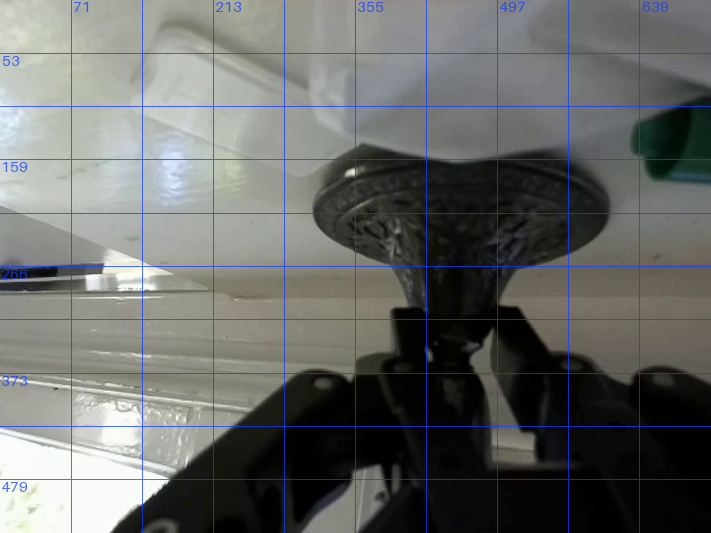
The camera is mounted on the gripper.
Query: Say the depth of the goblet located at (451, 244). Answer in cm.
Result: 15.3
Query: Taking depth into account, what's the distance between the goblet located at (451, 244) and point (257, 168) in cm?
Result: 6.8
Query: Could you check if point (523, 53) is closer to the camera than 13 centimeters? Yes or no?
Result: yes
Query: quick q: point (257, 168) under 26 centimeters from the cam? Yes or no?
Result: yes
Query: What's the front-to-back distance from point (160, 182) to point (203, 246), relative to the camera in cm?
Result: 7.2
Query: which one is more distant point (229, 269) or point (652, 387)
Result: point (229, 269)
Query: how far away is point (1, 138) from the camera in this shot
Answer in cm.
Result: 18.1
